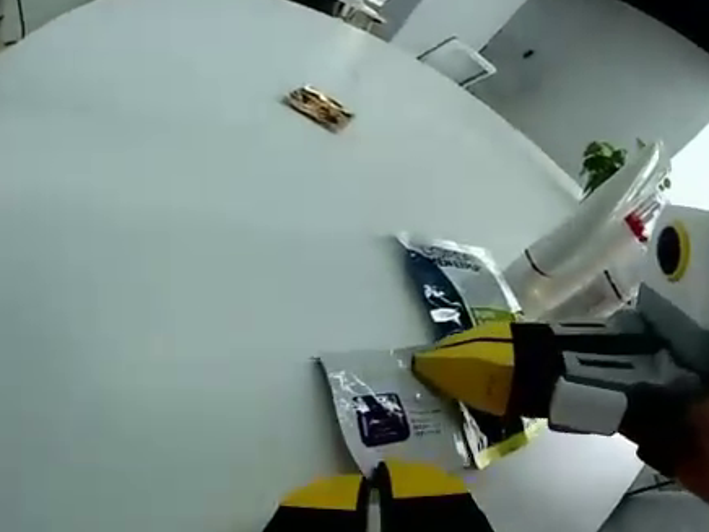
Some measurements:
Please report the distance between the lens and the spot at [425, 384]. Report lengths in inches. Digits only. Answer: 6.4
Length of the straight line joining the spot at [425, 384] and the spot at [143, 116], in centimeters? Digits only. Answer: 24.5
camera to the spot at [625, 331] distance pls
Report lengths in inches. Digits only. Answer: 5.2
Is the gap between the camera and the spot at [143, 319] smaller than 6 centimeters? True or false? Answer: false
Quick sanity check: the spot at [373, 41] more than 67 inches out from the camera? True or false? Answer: false
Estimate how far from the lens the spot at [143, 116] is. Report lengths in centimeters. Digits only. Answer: 18.7
